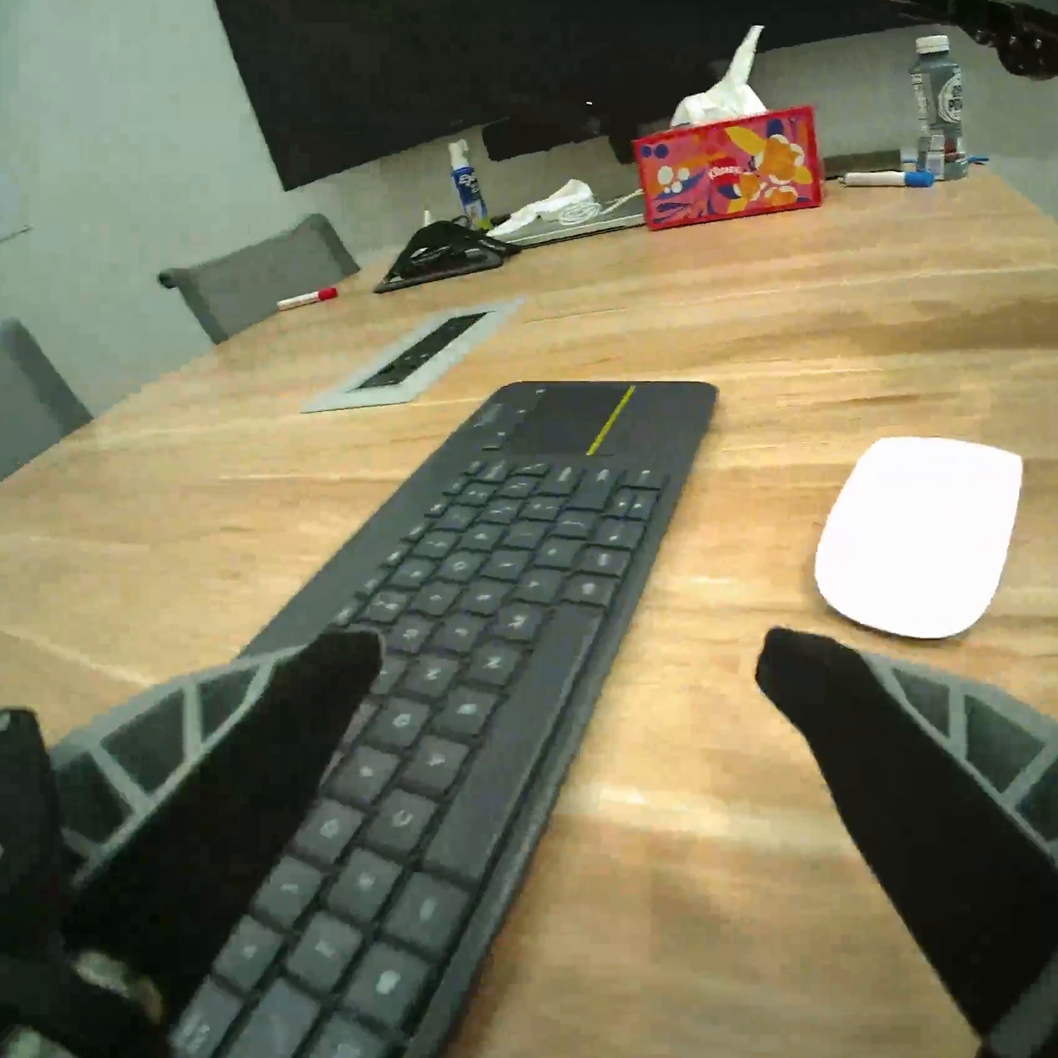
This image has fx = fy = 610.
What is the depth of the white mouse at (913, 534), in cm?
20.3
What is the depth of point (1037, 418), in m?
0.256
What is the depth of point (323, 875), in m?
0.139
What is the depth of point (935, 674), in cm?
7.9
